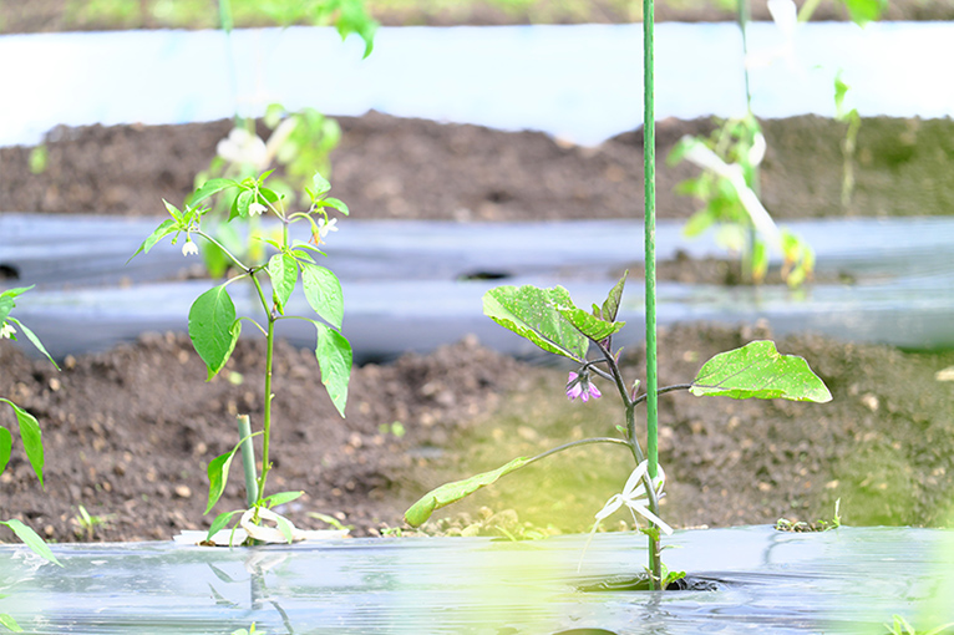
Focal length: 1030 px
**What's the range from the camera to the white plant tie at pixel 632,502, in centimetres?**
Approx. 79.8 cm.

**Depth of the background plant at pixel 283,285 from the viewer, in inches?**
Approx. 31.9 in.

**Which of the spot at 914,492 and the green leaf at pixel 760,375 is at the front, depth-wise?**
The green leaf at pixel 760,375.

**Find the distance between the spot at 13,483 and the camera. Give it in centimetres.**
Approx. 118.9 cm.

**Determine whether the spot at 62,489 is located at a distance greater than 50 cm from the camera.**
Yep.

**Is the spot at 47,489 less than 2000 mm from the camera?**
Yep.

